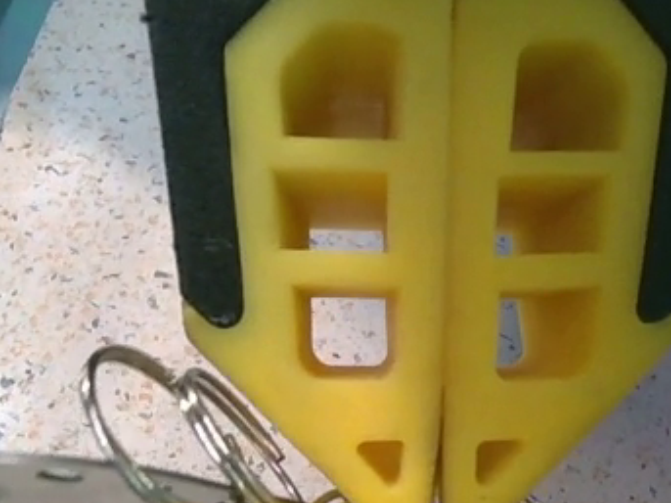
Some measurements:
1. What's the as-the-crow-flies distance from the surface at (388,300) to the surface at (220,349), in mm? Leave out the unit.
17
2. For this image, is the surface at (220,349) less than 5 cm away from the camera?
nope
